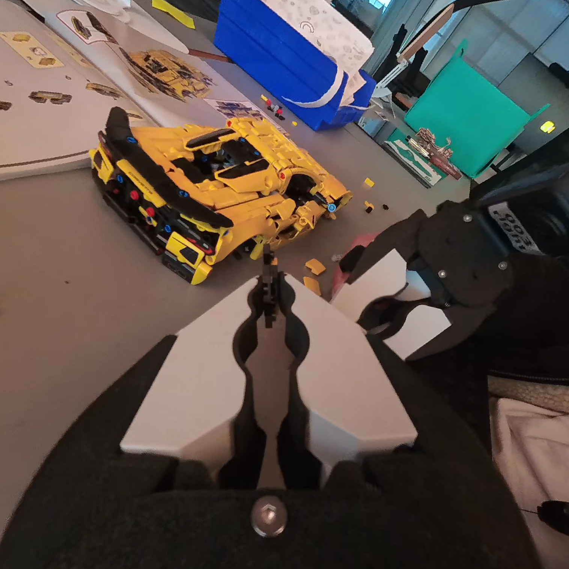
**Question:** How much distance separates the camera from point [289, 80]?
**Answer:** 0.576 m

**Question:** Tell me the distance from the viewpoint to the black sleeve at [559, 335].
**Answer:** 0.295 m

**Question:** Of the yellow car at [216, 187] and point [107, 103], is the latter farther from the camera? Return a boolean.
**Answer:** true

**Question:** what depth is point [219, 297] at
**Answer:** 0.218 m

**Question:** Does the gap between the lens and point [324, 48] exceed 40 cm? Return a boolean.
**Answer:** true

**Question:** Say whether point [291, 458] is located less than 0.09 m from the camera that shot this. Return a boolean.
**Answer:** false

